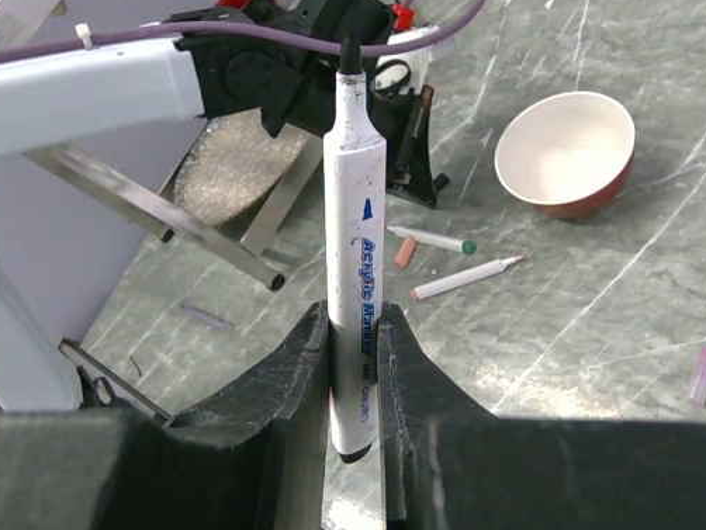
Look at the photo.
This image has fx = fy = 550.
1. The spot at (588, 451) and the spot at (485, 139): which one is nearer to the camera? Reply in plain English.
I'd say the spot at (588, 451).
2. Which sits further from the lens, the spot at (566, 66) or the spot at (163, 291)? Reply in plain English.
That's the spot at (163, 291).
3. Which object lies further away from the lens, the spot at (608, 281) or the spot at (654, 40)? Reply in plain English.
That's the spot at (654, 40).
4. The spot at (608, 281) is how far from the spot at (575, 131)? Round it. Reply in plain English.
14 cm or so.
5. please estimate depth for the spot at (575, 131)
Round it. Reply in plain English.
I'd say 49 cm.
